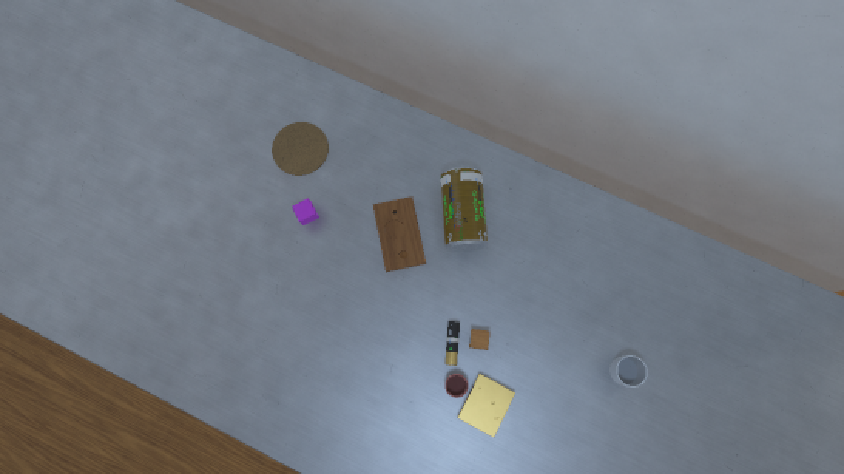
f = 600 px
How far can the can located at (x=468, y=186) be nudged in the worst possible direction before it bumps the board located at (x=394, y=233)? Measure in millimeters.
38 millimeters

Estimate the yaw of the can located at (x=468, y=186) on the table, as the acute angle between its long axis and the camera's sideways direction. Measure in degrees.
87°

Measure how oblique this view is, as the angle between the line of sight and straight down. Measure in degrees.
12°

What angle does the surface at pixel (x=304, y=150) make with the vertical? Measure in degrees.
90°

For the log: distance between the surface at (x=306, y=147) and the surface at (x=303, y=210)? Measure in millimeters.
118 millimeters

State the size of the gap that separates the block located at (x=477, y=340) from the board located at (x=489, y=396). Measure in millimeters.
35 millimeters

